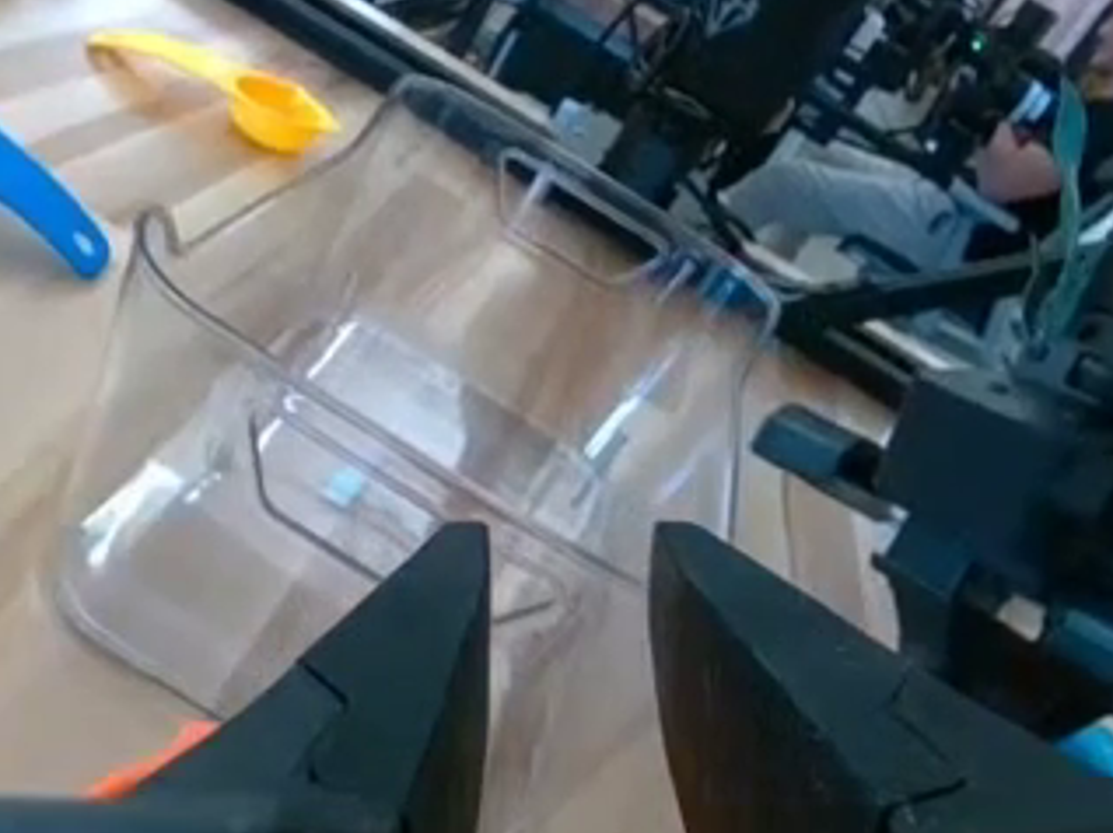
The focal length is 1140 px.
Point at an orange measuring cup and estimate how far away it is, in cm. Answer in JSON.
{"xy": [281, 120], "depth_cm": 58.7}
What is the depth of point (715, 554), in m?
0.098
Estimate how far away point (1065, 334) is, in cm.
30.8
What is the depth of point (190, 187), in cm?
51.6
